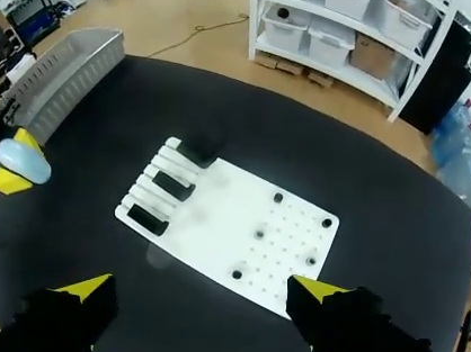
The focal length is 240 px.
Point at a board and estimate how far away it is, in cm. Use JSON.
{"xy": [237, 232], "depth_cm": 31.5}
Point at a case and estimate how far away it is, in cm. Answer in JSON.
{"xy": [23, 162], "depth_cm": 14.2}
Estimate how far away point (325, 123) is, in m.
0.383
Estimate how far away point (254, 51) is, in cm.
148.8
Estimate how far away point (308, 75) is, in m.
1.470
